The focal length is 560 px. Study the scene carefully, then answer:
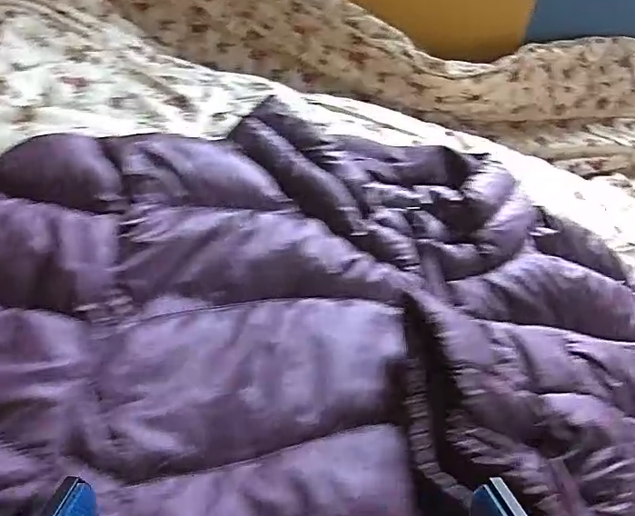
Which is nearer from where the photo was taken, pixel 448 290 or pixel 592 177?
pixel 448 290

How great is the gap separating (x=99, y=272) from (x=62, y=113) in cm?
19.7

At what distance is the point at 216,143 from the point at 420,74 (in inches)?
25.46

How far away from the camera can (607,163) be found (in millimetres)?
947

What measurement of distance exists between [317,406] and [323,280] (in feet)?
0.217

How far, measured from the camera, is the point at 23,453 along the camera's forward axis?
0.126 m

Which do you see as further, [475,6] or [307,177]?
[475,6]

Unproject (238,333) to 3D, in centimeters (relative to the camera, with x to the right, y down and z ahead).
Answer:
(-2.8, 2.7, 19.5)

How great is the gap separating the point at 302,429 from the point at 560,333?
0.161m

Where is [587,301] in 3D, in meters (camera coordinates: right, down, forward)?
(0.156, 0.020, 0.296)

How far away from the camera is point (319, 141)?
29.7 centimetres

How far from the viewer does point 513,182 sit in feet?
1.132

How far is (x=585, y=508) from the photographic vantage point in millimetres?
169

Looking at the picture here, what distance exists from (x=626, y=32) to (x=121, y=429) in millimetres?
1189

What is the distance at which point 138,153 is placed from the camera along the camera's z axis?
23.0 cm

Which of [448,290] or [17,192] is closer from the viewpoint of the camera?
[17,192]

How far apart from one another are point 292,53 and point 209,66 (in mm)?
128

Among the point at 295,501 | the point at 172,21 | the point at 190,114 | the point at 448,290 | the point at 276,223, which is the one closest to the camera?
the point at 295,501

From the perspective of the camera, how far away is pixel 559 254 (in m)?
0.322

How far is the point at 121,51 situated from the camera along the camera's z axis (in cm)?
57.7

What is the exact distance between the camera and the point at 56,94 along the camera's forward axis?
44.8cm

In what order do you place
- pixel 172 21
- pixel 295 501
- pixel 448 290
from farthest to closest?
pixel 172 21, pixel 448 290, pixel 295 501

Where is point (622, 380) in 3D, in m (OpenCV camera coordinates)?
(0.149, 0.054, 0.238)
